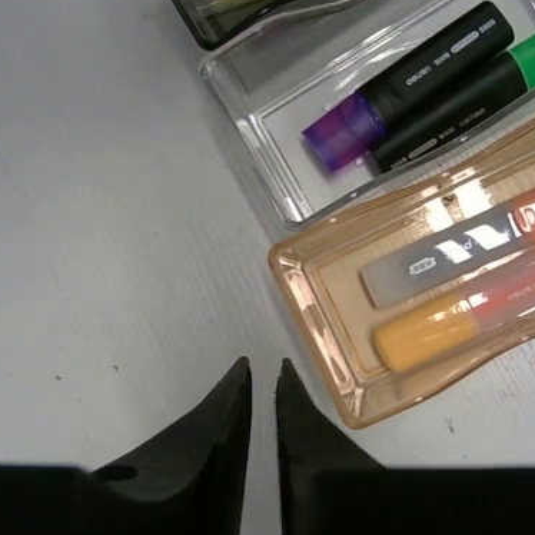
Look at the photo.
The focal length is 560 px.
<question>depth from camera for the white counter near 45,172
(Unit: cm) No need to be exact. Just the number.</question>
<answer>31</answer>
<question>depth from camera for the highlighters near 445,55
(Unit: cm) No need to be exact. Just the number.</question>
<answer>25</answer>
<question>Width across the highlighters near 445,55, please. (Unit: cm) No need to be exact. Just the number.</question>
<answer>2</answer>
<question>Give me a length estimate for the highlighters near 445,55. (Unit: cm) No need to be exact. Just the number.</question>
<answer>11</answer>
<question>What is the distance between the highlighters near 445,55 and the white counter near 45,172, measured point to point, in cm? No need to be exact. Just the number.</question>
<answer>22</answer>
